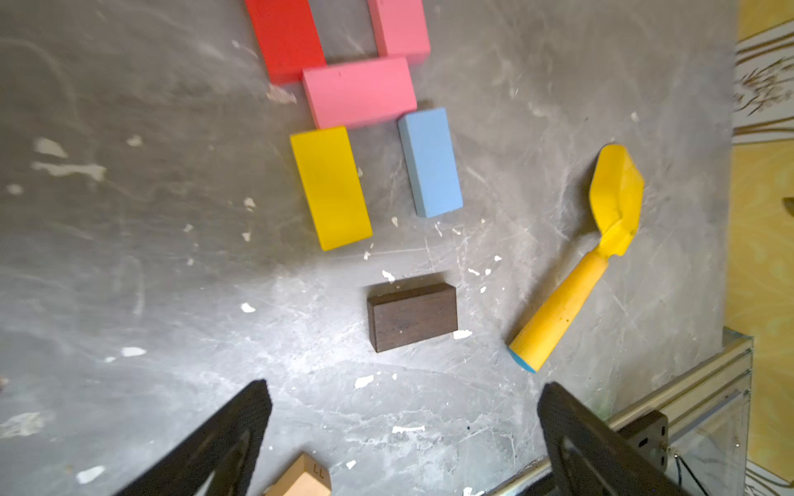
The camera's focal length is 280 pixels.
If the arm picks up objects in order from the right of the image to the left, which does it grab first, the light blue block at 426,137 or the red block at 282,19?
the light blue block
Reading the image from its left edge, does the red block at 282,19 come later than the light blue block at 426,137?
no
